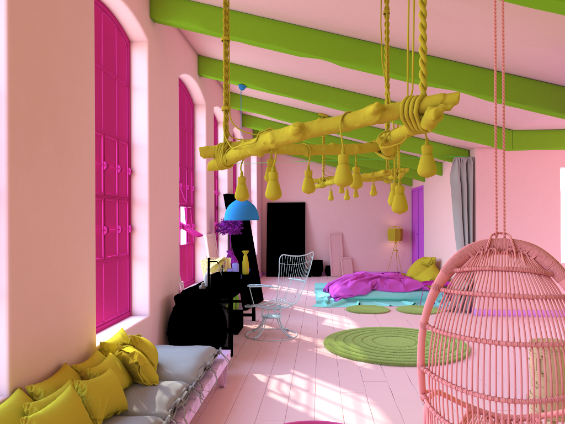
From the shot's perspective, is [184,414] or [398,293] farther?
[398,293]

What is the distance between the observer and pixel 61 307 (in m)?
3.38

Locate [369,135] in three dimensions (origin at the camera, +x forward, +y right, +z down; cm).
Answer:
(899, 160, -151)

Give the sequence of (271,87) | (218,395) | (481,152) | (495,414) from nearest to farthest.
(495,414)
(218,395)
(271,87)
(481,152)

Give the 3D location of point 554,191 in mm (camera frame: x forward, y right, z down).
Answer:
(8422, 4687, -444)

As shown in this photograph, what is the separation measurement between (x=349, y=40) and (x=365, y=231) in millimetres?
10050

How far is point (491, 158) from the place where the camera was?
27.9ft

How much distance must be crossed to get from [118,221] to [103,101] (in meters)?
1.15

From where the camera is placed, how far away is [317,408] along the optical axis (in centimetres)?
442

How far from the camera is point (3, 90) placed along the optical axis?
9.24 ft

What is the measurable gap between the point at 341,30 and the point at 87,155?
2.76 m

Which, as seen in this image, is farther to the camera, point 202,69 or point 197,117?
point 197,117

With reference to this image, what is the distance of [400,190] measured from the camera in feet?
9.86

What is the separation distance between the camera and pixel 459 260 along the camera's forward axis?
256 centimetres

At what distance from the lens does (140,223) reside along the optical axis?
514 centimetres

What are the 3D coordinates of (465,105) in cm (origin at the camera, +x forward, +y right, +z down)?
(627, 235, -144)

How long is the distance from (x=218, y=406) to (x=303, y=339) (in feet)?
8.47

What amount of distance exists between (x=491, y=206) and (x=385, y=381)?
4.64 m

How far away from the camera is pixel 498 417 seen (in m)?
2.94

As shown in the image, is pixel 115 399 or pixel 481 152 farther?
pixel 481 152

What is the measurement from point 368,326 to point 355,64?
431 cm

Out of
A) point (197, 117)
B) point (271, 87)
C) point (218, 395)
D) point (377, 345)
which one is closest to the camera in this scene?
point (218, 395)

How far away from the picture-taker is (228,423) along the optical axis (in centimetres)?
411
